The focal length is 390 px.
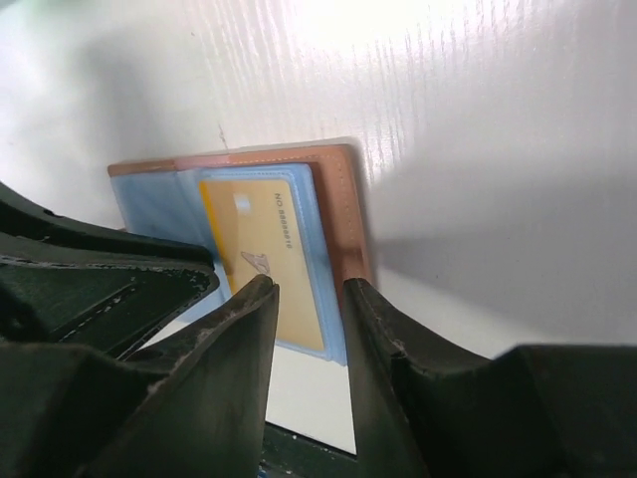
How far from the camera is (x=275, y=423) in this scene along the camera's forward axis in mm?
258

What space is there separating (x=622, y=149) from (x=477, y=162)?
0.037m

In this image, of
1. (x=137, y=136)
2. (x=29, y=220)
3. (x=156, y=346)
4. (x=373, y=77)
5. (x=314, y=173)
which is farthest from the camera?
(x=137, y=136)

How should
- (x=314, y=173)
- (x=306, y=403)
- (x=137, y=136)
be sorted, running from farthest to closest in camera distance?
(x=306, y=403) → (x=137, y=136) → (x=314, y=173)

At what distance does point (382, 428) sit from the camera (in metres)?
0.074

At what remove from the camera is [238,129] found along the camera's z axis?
16.7 cm

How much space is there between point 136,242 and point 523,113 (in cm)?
17.0

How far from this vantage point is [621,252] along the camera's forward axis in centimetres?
11.3

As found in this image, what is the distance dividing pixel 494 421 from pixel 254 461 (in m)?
0.089

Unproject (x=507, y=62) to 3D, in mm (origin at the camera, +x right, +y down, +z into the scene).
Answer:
(53, -48, 108)

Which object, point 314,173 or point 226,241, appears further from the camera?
point 226,241

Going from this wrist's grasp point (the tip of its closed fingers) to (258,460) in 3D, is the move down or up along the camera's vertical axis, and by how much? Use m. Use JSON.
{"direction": "down", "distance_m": 0.047}

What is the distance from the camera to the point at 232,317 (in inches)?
3.81

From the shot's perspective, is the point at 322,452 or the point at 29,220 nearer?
the point at 29,220

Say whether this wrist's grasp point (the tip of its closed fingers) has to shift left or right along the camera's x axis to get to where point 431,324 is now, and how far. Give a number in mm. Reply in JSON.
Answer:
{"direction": "right", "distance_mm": 49}

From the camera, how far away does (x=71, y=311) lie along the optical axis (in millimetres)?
164

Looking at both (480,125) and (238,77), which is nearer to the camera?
(480,125)

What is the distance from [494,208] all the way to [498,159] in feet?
0.053

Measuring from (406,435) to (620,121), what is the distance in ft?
0.320

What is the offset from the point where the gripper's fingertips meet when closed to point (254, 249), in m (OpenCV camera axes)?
(-0.026, -0.012, 0.033)

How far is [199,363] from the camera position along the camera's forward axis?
66 mm

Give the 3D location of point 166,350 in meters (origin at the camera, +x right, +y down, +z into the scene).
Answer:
(-0.029, 0.022, 0.076)

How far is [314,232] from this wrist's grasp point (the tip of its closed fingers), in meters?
0.022

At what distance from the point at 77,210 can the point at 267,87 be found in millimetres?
196

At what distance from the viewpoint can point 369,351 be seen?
8.9 cm

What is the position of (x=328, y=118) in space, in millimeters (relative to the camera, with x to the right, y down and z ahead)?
(5, -43, 143)

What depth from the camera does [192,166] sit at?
0.620 ft
